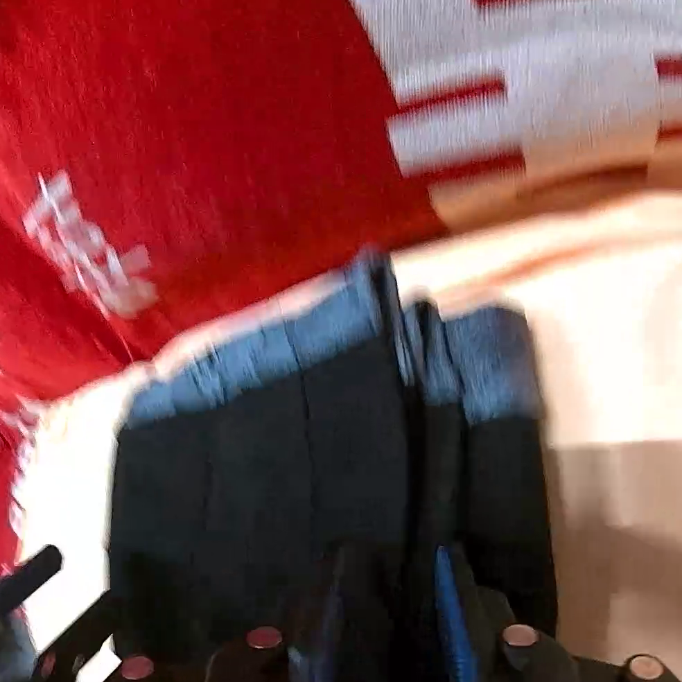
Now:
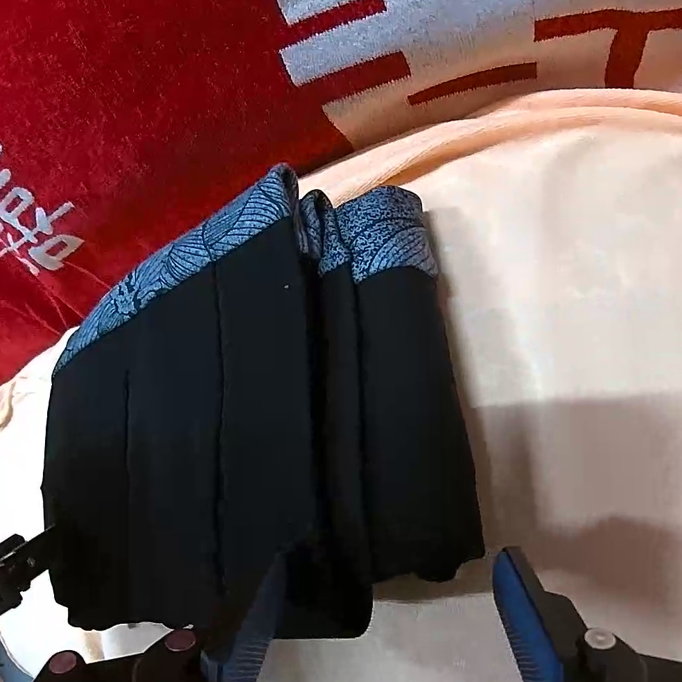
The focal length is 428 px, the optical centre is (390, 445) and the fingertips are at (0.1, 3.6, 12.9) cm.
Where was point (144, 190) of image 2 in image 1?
[226, 250]
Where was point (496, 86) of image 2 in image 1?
[604, 181]
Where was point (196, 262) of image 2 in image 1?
[284, 367]
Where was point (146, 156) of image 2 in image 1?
[231, 217]
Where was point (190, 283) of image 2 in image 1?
[277, 386]
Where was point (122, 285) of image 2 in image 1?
[203, 356]
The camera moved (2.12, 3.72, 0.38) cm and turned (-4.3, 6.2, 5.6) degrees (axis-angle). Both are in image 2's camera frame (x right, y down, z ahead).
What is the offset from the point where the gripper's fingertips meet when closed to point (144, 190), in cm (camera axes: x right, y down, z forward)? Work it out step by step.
In image 1: (226, 250)
Lens distortion: too large to triangulate
Estimated depth ≈ 20.4 cm
Right of the camera ≈ -15.8 cm
Down from the camera ≈ -16.3 cm
From the fingertips = (right, down, depth) - fingertips = (-15.8, -16.3, 20.4) - (0.1, 3.6, 12.9) = (-15.9, -19.9, 7.5) cm
Between the fingers? no
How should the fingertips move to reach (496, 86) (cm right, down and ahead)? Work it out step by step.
In image 1: (604, 181)
Lens distortion: too large to triangulate
Estimated depth ≈ 16.9 cm
Right of the camera ≈ 5.9 cm
Down from the camera ≈ -19.9 cm
From the fingertips = (right, down, depth) - fingertips = (5.9, -19.9, 16.9) - (0.1, 3.6, 12.9) = (5.8, -23.5, 4.0) cm
Between the fingers? no
